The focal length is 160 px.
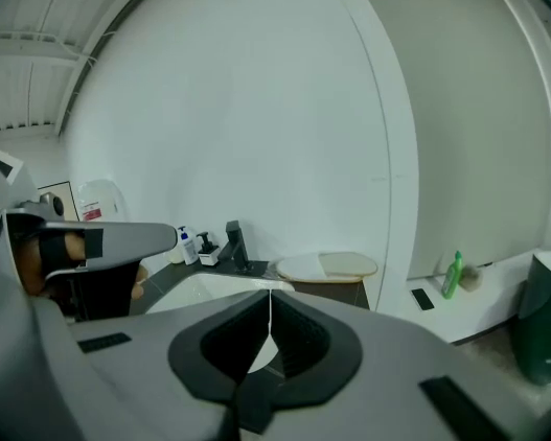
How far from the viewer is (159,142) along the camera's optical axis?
0.575 m

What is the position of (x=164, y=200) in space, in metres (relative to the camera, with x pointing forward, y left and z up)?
(0.675, 0.550, 0.095)

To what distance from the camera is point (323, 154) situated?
430 millimetres

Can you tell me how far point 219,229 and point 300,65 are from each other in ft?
2.167

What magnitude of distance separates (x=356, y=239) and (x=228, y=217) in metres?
0.468

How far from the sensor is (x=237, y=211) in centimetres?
57.9

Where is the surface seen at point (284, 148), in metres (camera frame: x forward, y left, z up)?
(0.455, -0.030, 0.220)

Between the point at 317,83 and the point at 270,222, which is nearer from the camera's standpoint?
the point at 317,83

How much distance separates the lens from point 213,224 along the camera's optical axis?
24.80 inches

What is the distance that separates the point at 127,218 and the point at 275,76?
1.252m

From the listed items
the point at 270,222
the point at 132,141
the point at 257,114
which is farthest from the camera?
the point at 132,141

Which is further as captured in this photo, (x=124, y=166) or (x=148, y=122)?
(x=124, y=166)

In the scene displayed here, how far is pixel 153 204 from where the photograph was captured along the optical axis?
0.714m

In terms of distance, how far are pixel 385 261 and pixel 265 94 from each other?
679 millimetres

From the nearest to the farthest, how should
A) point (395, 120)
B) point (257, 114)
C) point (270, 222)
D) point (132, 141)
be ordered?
point (395, 120), point (257, 114), point (270, 222), point (132, 141)

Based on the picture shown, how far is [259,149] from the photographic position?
476 millimetres

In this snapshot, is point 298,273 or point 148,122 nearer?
point 298,273

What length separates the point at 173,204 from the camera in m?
0.665

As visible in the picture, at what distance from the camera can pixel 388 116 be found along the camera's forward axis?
336 mm

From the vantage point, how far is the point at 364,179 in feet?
1.378

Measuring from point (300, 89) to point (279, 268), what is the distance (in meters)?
0.572

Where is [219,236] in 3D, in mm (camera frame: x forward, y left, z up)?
(643, 238, -71)

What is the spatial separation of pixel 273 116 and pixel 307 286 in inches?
20.62
